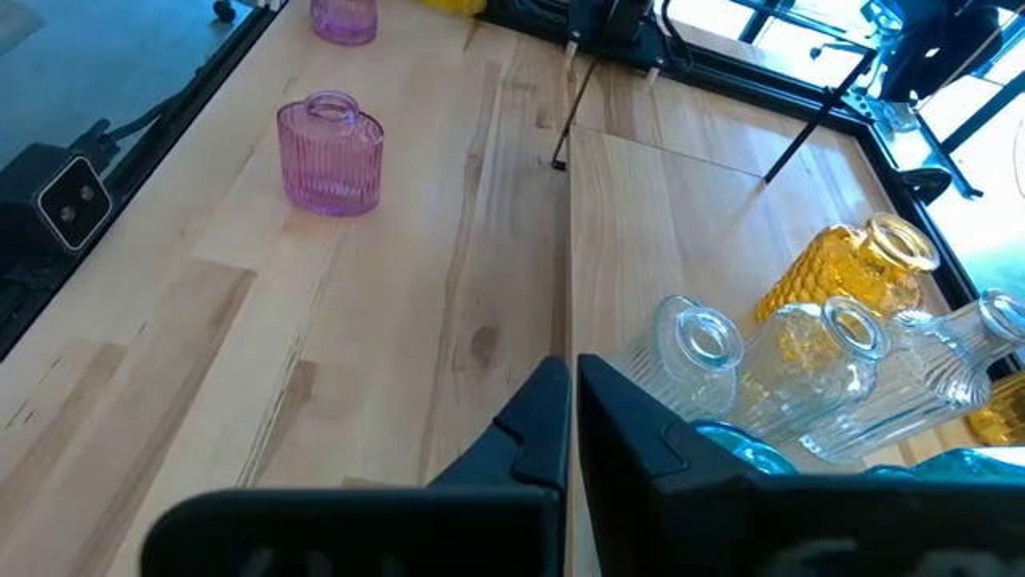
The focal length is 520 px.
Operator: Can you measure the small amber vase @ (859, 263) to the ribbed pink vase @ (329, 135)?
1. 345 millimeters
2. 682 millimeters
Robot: 1. 345 millimeters
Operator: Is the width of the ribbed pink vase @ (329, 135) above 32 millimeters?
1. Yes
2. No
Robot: 1. Yes
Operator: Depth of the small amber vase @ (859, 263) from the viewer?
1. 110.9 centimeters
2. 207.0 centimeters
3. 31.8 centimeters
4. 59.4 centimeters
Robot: 3. 31.8 centimeters
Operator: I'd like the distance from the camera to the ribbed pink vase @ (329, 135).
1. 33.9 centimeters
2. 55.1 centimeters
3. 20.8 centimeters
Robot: 1. 33.9 centimeters
